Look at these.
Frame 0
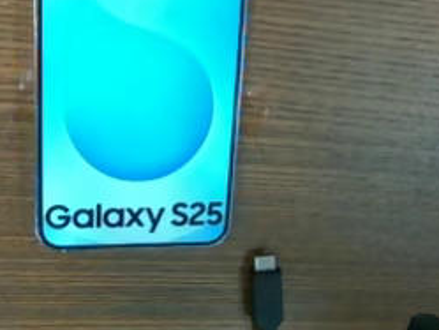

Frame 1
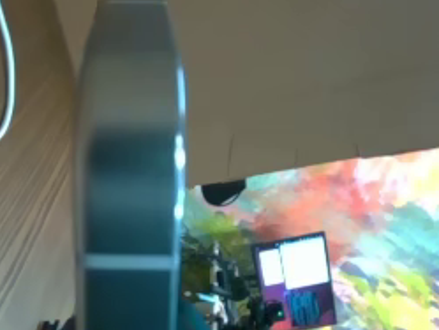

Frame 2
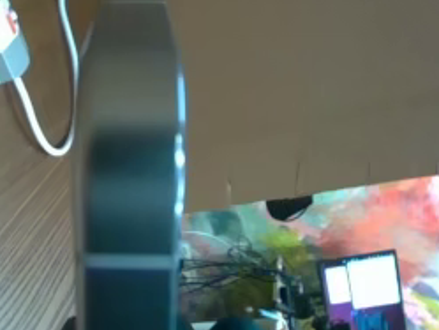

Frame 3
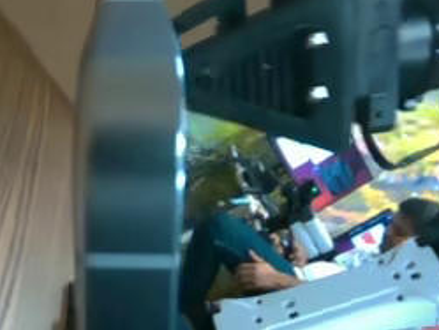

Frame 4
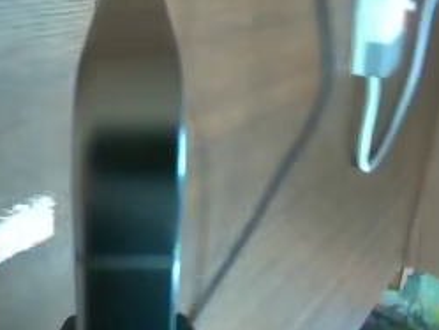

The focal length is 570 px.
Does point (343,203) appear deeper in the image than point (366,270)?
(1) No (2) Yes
(1) No
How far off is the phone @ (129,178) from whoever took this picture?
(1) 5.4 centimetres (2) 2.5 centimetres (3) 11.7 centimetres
(1) 5.4 centimetres
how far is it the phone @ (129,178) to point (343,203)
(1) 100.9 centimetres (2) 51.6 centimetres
(2) 51.6 centimetres
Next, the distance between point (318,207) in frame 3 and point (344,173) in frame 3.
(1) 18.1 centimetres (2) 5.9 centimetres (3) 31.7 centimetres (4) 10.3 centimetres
(1) 18.1 centimetres
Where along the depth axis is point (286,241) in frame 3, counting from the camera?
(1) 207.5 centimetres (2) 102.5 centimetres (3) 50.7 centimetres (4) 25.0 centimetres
(1) 207.5 centimetres
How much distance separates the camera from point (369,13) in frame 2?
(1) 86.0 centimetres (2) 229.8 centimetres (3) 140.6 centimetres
(1) 86.0 centimetres
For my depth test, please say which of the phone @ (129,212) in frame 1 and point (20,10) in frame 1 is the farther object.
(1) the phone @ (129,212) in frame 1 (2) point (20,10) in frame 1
(2) point (20,10) in frame 1
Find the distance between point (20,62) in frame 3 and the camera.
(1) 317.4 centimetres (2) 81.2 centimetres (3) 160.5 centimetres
(2) 81.2 centimetres
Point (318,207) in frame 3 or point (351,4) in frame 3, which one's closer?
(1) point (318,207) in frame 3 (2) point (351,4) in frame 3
(2) point (351,4) in frame 3
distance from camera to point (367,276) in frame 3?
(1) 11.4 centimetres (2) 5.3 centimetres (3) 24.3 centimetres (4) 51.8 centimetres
(4) 51.8 centimetres
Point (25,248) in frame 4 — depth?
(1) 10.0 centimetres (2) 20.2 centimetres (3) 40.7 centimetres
(2) 20.2 centimetres
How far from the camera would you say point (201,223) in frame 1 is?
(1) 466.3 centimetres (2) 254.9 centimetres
(2) 254.9 centimetres
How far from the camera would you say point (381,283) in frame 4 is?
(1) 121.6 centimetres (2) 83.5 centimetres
(2) 83.5 centimetres
